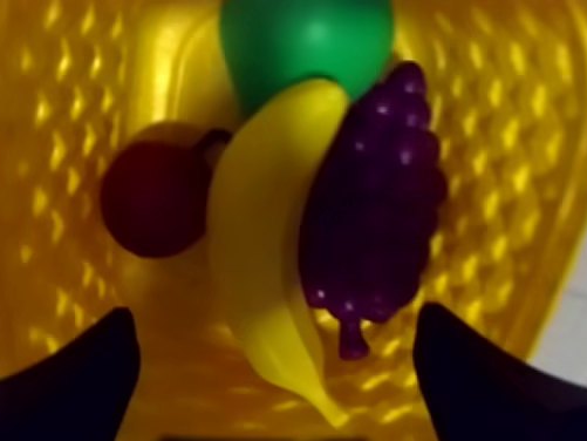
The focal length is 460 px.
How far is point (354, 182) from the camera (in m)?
0.17
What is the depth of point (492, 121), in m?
0.17
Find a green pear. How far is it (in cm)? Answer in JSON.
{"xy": [304, 42], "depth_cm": 13.0}
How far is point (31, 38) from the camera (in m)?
0.10
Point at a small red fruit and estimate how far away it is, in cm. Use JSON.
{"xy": [151, 199], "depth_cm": 15.9}
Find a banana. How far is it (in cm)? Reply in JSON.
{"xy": [274, 258], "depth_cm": 16.0}
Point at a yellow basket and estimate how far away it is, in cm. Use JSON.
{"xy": [40, 141], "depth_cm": 11.7}
